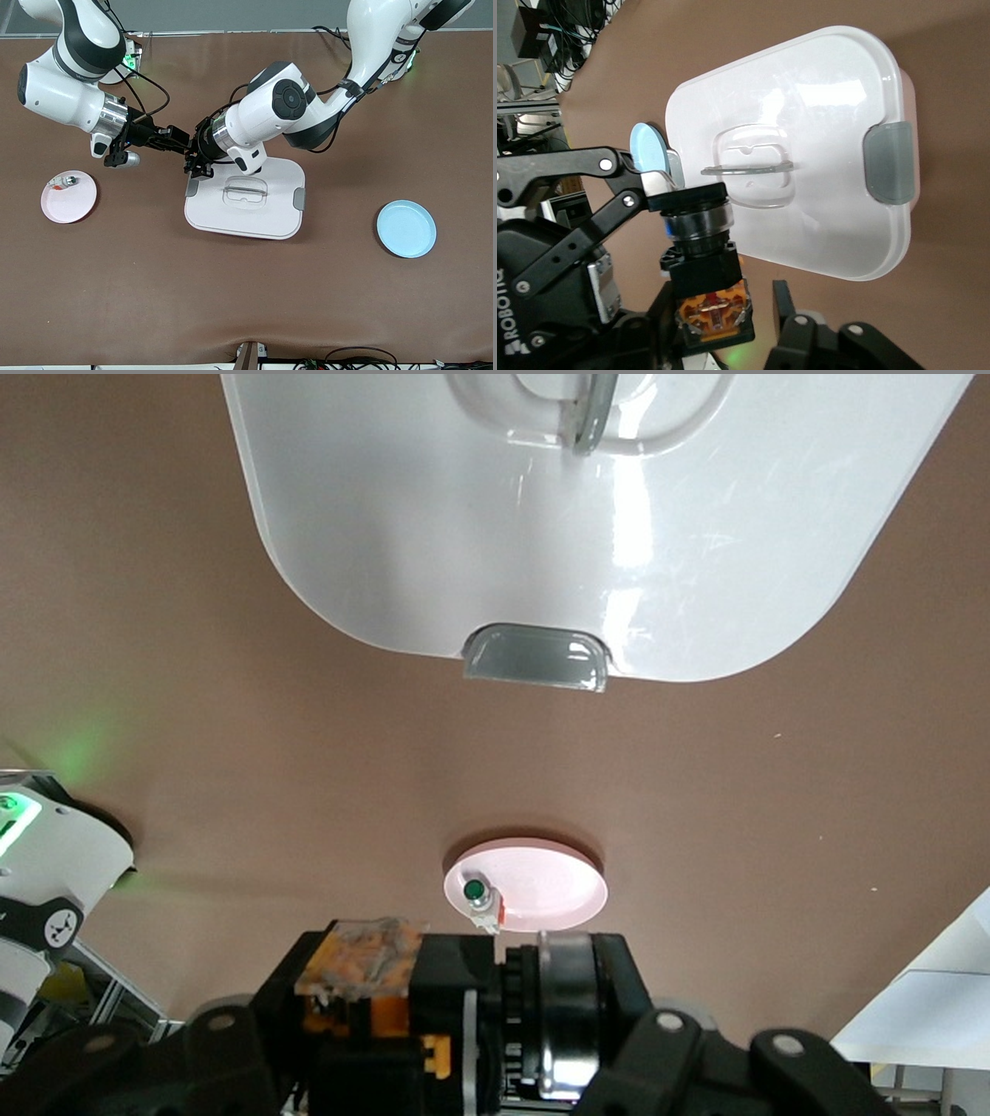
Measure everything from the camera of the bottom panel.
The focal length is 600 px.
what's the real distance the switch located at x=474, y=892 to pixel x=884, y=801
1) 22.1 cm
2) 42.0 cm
2
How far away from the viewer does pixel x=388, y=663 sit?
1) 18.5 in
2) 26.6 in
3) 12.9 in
1
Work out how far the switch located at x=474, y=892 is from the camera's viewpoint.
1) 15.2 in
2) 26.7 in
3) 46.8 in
2
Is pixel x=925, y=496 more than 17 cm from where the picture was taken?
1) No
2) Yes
2
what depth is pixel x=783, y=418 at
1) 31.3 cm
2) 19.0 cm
2
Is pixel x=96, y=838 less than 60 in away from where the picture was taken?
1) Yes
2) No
1
